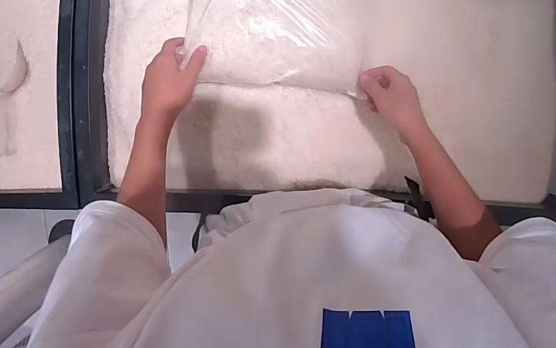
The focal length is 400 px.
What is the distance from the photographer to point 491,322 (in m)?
0.21

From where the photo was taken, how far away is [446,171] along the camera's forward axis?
427mm

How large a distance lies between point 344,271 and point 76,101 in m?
0.48

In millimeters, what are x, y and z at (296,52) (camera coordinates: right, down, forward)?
(23, -162, 514)

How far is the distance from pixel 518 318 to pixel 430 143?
10.73 inches

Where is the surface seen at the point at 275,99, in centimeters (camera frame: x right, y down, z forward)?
(-0.4, -10.5, 56.1)

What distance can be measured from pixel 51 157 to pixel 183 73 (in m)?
0.32

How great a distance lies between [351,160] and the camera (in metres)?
0.60

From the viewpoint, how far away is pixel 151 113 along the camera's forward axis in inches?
17.66

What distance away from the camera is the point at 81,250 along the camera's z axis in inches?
10.10

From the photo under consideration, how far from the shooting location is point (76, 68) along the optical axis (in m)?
0.54

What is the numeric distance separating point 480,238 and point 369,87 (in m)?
0.25

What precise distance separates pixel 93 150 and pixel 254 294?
0.45 meters

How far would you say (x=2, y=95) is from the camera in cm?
58.9

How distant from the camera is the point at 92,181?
57.2 cm

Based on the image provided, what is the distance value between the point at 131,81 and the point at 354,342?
1.686 feet

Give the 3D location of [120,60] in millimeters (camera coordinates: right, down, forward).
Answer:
(-240, -182, 568)

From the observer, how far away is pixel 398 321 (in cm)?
20.9
